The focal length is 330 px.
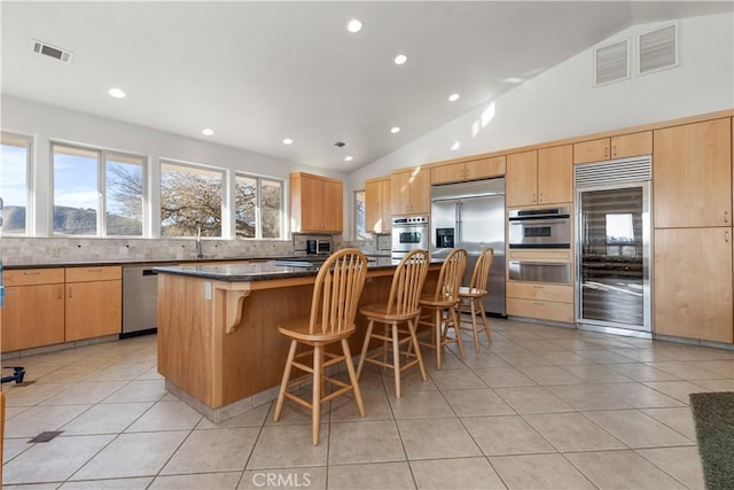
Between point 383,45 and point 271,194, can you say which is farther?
point 271,194

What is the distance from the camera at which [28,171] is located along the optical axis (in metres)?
3.67

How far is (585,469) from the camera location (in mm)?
1568

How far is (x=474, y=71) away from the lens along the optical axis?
4.35 metres

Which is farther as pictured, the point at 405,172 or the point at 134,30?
the point at 405,172

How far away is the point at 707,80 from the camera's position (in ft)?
12.5

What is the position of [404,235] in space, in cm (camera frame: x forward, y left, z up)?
(580, -65, 16)

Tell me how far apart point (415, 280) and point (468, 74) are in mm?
3251

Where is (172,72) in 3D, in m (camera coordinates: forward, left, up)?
(3.44, 2.00, 1.77)

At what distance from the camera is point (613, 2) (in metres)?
3.64

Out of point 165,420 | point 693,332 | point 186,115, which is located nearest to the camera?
point 165,420

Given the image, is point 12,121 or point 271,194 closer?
point 12,121

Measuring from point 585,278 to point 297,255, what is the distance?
15.3ft

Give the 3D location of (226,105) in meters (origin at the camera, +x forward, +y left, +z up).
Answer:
(4.18, 1.76, 1.75)

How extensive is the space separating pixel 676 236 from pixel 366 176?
16.6 feet

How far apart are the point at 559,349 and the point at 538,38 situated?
3543 mm

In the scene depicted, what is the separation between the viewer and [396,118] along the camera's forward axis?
17.3 ft

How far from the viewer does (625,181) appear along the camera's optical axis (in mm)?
3848

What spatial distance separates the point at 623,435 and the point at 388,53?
384cm

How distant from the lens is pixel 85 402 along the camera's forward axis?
7.44 ft

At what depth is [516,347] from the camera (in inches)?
135

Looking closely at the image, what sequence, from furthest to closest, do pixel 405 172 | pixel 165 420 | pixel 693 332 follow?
pixel 405 172
pixel 693 332
pixel 165 420

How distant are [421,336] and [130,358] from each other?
2920mm
